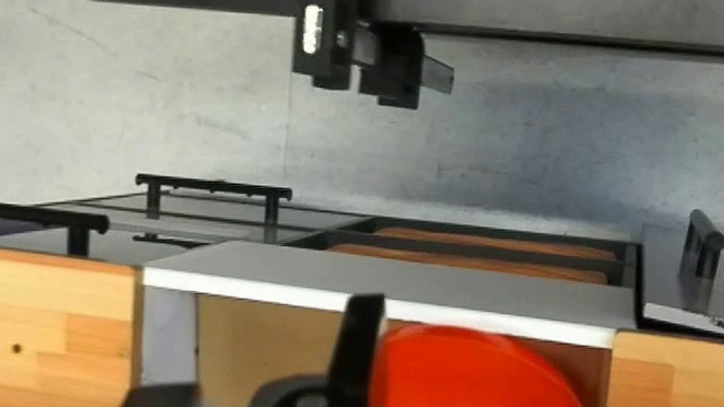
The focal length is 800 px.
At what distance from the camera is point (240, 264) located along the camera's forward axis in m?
0.682

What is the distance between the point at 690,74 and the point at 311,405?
103.1 centimetres

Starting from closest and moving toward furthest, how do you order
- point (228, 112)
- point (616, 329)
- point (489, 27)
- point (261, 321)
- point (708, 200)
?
point (489, 27), point (616, 329), point (261, 321), point (708, 200), point (228, 112)

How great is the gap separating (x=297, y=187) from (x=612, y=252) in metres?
0.518

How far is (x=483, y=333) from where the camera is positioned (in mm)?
538

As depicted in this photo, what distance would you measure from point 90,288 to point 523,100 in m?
0.676

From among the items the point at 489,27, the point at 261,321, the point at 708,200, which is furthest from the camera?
the point at 708,200

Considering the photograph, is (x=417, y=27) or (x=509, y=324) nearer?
(x=417, y=27)

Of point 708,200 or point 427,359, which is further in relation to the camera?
point 708,200

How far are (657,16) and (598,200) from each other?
778 millimetres

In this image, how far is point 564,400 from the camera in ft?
1.763

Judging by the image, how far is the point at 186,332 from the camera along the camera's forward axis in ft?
2.211

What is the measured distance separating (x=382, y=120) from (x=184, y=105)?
0.325 metres

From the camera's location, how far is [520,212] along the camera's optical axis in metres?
1.127

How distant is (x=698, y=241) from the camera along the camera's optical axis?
70.2 cm

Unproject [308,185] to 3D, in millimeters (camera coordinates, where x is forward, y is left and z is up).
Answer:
(1243, 78, 27)

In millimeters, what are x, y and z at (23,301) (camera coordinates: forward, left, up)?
(648, 252, -75)

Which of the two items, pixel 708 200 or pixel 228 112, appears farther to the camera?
pixel 228 112

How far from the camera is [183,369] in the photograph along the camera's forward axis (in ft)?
2.219

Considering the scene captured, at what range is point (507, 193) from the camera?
113.2 centimetres

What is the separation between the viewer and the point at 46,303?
642mm

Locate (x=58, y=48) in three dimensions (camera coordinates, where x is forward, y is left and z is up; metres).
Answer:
(1.376, 0.476, 0.246)

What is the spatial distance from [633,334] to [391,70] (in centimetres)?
21.8
